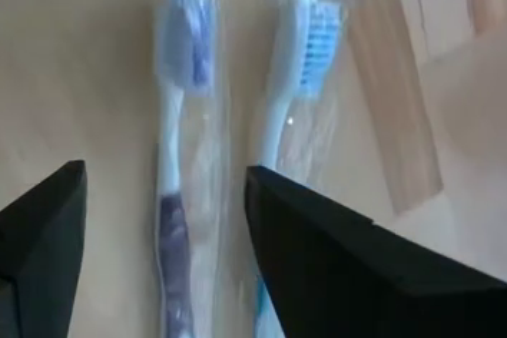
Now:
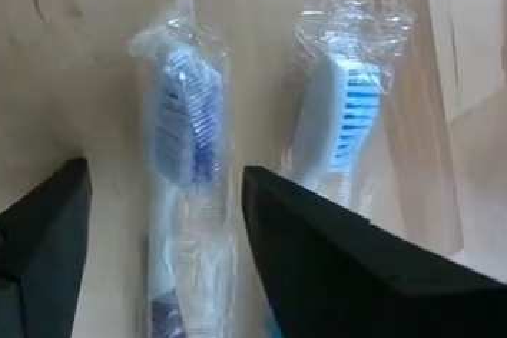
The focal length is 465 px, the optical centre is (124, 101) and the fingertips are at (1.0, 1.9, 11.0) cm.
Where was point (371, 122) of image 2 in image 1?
[331, 53]
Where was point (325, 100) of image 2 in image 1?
[291, 31]
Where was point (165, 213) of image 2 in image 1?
[172, 113]
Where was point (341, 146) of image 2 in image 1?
[305, 73]
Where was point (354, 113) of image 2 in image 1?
[315, 44]
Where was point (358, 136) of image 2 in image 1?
[320, 65]
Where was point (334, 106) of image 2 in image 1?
[298, 36]
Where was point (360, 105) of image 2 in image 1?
[320, 36]
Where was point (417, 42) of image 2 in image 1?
out of view
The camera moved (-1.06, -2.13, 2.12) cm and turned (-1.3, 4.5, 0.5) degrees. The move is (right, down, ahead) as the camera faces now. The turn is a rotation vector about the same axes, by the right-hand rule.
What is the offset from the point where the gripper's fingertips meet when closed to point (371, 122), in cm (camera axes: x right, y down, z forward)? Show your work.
In image 1: (331, 53)
Lens distortion: small
Corrected for the turn = (331, 53) rotated by (1.3, -4.5, -0.5) degrees = (289, 42)
Parallax in x = 289 - 371 = -82 px
Pixels from centre = 289 - 124 = 165 px
Depth = (focal length · move right - pixels from centre · move ahead) / parallax = (465 · (-1.06) - 165 · 2.12) / (-82) = (-492.9 - 349.8) / (-82) = -842.7 / (-82) = 10.3 cm
Right of the camera = (x - centre x) · depth / focal length = (371 - 124) · 10.3 / 465 = 5.5 cm
Down from the camera = (y - centre y) · depth / focal length = (122 - 101) · 10.3 / 465 = 0.5 cm
Offset = (right, down, depth) - fingertips = (5.5, 0.5, 10.3) - (1.0, 1.9, 11.0) = (4.5, -1.4, -0.7) cm
Is that point where the fingertips would close? maybe
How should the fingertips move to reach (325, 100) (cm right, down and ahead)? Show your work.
In image 1: (291, 31)
Lens distortion: small
Corrected for the turn = (291, 31) rotated by (1.3, -4.5, -0.5) degrees = (251, 21)
Parallax in y = 21 - 100 = -79 px
Pixels from centre = 21 - 101 = -80 px
Depth = (focal length · move down - pixels from centre · move ahead) / parallax = (465 · (-2.13) - (-80) · 2.12) / (-79) = (-990.45 - (-169.6)) / (-79) = -820.85 / (-79) = 10.4 cm
Right of the camera = (x - centre x) · depth / focal length = (325 - 124) · 10.4 / 465 = 4.5 cm
Down from the camera = (y - centre y) · depth / focal length = (100 - 101) · 10.4 / 465 = 0.0 cm
Offset = (right, down, depth) - fingertips = (4.5, 0.0, 10.4) - (1.0, 1.9, 11.0) = (3.5, -1.9, -0.6) cm
Is that point where the fingertips would close? no
